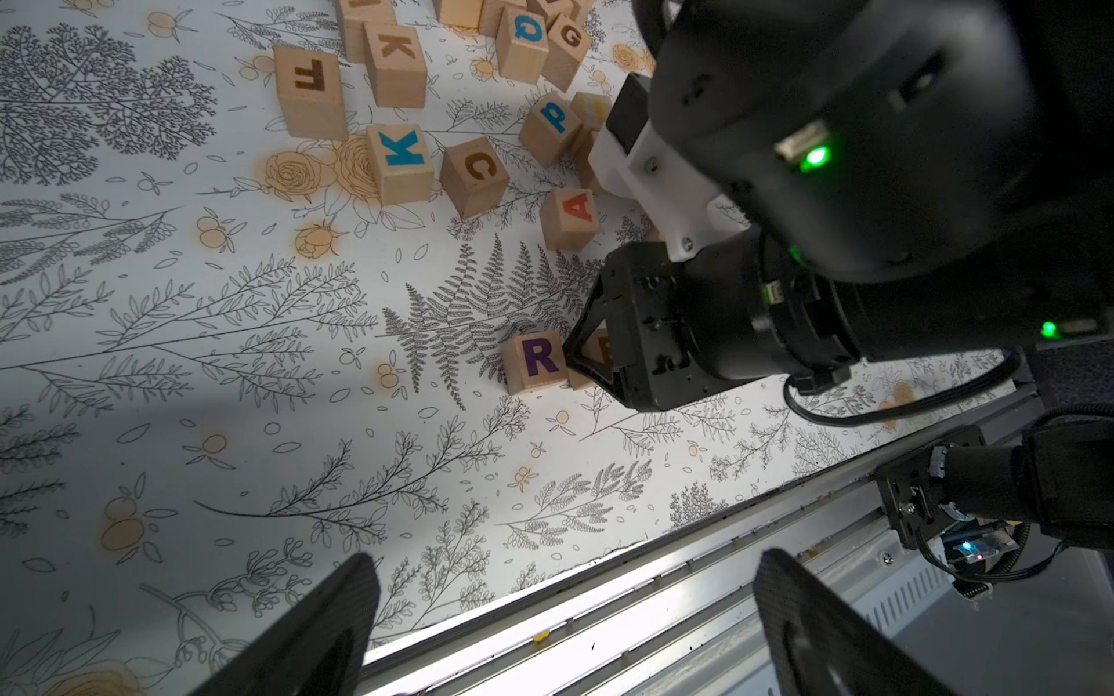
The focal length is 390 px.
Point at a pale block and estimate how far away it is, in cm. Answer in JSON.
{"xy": [473, 172], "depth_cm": 24.0}
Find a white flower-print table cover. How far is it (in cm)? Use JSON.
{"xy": [257, 409], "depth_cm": 19.2}
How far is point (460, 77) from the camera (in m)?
0.282
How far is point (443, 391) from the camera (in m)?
0.229
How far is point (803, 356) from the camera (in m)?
0.131
